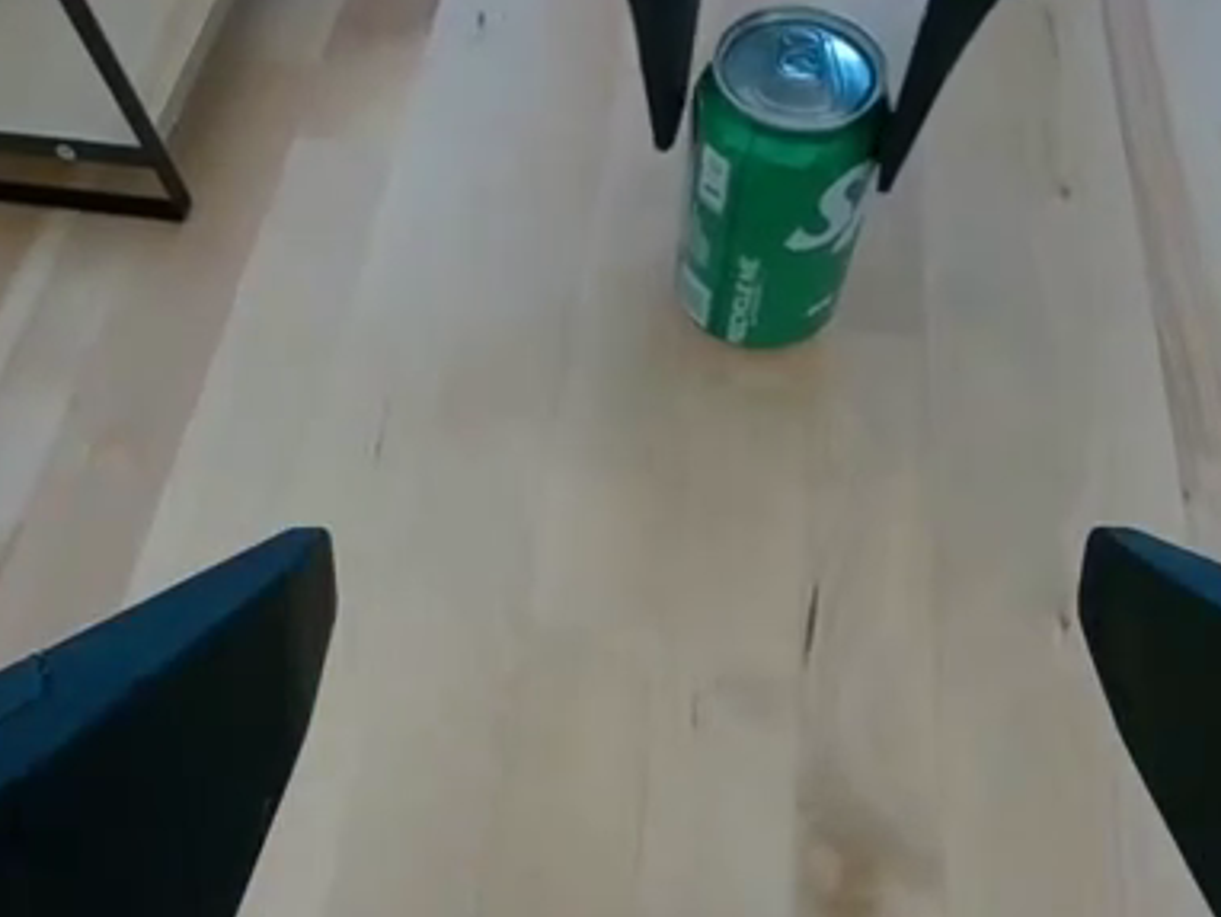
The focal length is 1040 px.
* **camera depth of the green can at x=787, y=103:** 12.5 inches
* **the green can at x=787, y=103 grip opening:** 2.3 inches
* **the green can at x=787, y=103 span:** 4.9 inches
